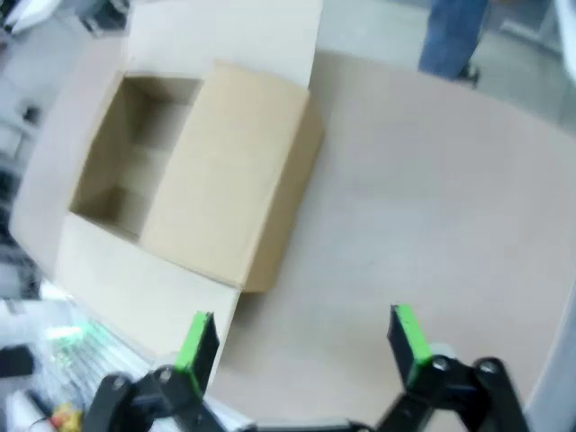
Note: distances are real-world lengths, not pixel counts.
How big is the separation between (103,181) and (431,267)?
1.791 ft

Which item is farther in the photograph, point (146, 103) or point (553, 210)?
point (146, 103)

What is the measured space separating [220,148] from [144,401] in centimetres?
30.2

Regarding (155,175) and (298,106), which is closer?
(298,106)

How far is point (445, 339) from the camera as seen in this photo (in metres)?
0.368

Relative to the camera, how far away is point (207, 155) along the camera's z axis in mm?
350

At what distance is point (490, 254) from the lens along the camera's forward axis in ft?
1.212

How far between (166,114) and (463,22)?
828 mm

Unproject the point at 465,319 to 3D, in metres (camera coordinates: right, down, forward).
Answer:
(0.221, 0.124, 0.365)

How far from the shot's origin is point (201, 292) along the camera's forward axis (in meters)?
0.366

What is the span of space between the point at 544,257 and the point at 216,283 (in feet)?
1.393

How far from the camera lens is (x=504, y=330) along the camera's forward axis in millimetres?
345

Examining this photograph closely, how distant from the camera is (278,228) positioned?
40.0 centimetres

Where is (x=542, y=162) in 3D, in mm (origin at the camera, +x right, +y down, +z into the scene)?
(357, -86, 365)

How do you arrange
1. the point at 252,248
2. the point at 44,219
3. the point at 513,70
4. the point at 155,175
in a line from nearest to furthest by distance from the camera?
1. the point at 252,248
2. the point at 155,175
3. the point at 44,219
4. the point at 513,70

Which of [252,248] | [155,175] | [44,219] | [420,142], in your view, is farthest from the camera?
[44,219]

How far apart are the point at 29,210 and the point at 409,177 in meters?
0.889

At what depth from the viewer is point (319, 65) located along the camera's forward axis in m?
0.484

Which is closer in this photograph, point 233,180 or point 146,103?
point 233,180

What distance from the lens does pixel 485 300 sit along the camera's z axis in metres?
0.361

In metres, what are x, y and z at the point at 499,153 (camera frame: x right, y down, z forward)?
(0.288, -0.097, 0.386)

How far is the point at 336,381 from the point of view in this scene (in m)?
0.400

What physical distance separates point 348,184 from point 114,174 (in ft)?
1.357
